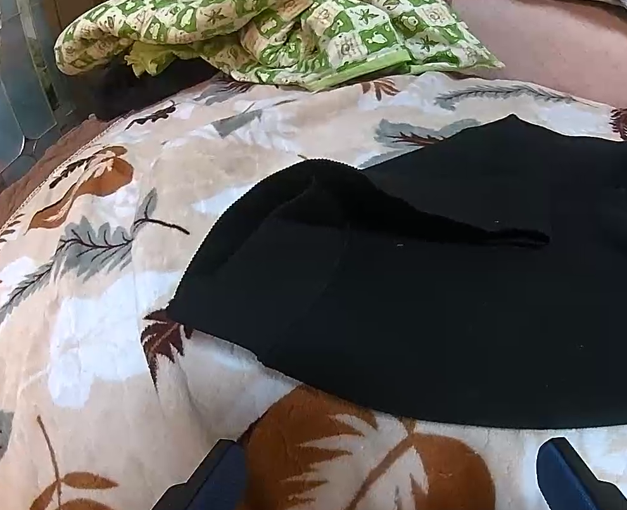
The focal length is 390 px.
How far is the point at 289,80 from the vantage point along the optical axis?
1.582 ft

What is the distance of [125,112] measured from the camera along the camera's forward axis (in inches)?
22.79

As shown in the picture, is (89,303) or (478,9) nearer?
(89,303)

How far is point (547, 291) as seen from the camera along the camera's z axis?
0.592 feet

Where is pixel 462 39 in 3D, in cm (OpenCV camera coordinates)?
(17.9, -30.3, 45.0)

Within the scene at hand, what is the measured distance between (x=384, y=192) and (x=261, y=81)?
402 millimetres

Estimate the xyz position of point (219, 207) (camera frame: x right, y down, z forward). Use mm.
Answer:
(-71, -37, 291)

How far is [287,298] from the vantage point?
19.8 cm

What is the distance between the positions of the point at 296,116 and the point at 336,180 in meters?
0.20

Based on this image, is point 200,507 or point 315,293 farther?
point 315,293

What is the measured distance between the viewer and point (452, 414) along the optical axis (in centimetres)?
15.1

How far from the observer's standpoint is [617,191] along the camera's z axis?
0.23 m

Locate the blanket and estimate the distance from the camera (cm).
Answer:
[71, 332], 22.9 cm

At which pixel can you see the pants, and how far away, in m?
(514,320), 0.174 m

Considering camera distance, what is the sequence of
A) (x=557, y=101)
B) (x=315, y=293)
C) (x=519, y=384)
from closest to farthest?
(x=519, y=384) → (x=315, y=293) → (x=557, y=101)

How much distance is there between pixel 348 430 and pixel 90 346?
17.2 cm

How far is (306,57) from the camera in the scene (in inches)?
20.56

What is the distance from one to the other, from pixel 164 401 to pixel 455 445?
13.8cm

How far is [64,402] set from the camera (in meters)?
0.19
